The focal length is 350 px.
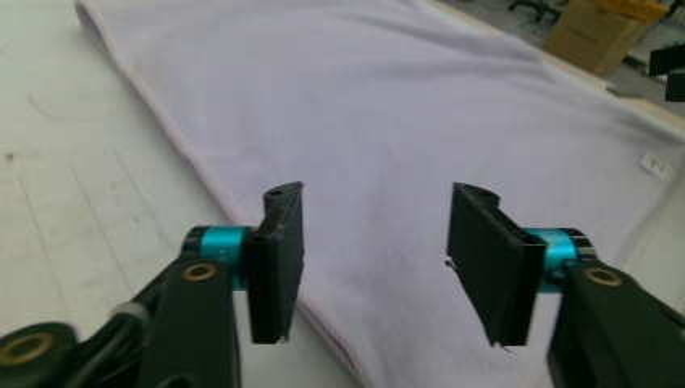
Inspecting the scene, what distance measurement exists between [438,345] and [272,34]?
0.295 m

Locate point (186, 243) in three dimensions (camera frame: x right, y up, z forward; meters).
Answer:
(-0.034, -0.011, 0.076)

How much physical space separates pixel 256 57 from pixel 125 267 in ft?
0.665

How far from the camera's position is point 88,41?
253 millimetres

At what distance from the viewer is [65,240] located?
0.141m

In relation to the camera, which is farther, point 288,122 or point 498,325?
point 288,122

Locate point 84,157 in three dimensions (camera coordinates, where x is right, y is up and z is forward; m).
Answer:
(-0.129, 0.018, 0.174)

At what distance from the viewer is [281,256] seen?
74 mm

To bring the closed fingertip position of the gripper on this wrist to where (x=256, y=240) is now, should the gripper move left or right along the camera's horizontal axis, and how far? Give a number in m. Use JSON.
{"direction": "left", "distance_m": 0.028}

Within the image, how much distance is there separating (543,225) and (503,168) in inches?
1.97

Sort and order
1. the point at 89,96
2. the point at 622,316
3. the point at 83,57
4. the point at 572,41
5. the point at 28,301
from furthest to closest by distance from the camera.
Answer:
the point at 572,41 → the point at 83,57 → the point at 89,96 → the point at 28,301 → the point at 622,316

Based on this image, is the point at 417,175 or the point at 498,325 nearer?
the point at 498,325

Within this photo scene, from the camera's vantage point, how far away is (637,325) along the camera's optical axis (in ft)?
0.180

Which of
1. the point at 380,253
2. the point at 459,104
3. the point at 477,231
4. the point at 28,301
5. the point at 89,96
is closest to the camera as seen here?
the point at 477,231

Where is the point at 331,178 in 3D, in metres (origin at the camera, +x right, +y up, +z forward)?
(-0.005, 0.008, 0.198)

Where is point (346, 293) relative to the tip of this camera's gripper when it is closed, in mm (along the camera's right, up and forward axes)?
(-8, -36, 35)

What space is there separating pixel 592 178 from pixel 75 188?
0.319 metres

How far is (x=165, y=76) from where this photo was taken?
239 mm

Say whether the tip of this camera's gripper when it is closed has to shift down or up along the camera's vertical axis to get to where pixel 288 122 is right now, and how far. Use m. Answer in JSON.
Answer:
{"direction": "up", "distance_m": 0.053}

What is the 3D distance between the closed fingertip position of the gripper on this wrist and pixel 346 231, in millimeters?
61

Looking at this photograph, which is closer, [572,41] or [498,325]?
[498,325]

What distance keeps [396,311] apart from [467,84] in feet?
0.842

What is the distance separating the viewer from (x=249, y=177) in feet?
0.609

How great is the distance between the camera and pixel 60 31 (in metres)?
0.256

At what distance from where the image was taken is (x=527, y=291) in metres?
0.071

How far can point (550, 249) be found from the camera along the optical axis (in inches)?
2.93
